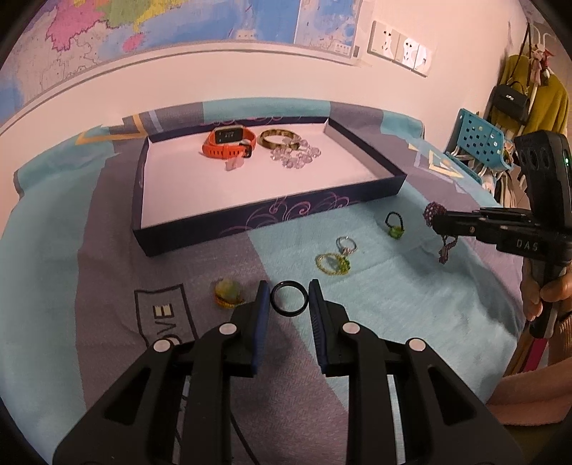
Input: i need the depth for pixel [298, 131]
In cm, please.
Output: 33.8 centimeters.
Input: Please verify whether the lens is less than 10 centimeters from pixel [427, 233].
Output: No.
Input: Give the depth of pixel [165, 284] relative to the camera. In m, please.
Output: 0.141 meters.
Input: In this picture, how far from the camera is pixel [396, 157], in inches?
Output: 13.9 inches.
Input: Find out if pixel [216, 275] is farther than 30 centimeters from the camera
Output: No.
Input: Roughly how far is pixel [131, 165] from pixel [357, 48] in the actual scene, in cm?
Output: 47.7 centimeters.
